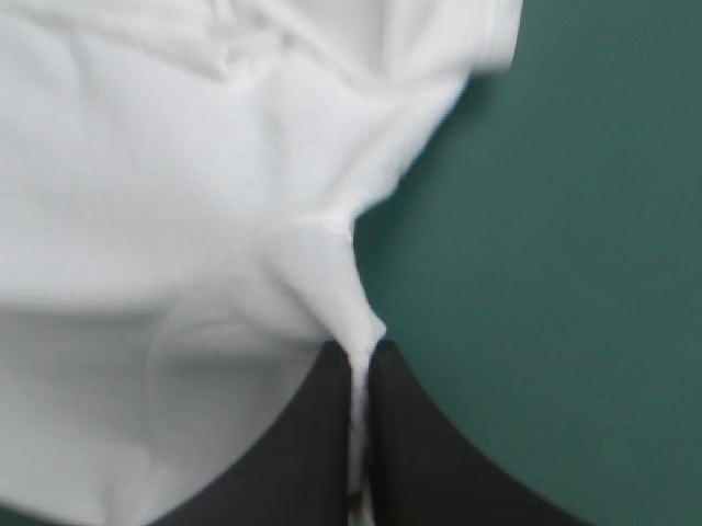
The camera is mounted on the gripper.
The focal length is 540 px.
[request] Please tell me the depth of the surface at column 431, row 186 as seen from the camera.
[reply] 29.9 cm
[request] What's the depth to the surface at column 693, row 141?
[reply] 29.5 cm
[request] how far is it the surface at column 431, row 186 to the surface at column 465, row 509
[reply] 24.6 cm
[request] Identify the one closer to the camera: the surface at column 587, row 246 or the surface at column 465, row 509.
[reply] The surface at column 465, row 509
